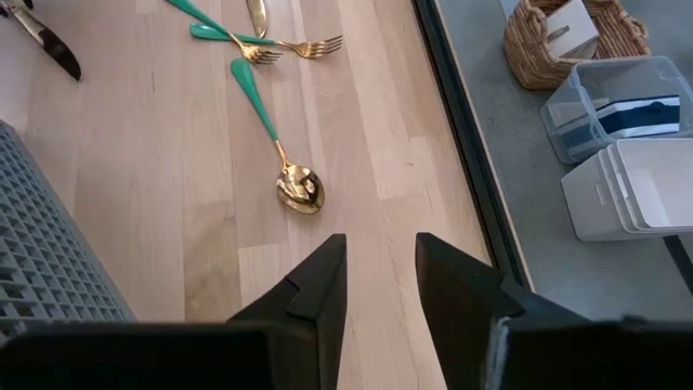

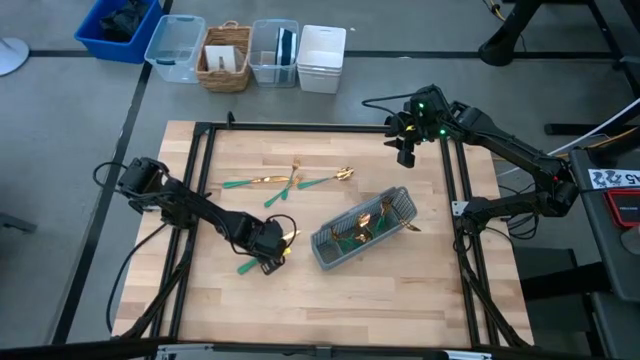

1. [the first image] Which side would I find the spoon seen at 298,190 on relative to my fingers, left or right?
The spoon seen at 298,190? left.
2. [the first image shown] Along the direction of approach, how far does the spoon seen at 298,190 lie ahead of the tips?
Around 8.5 inches to go.
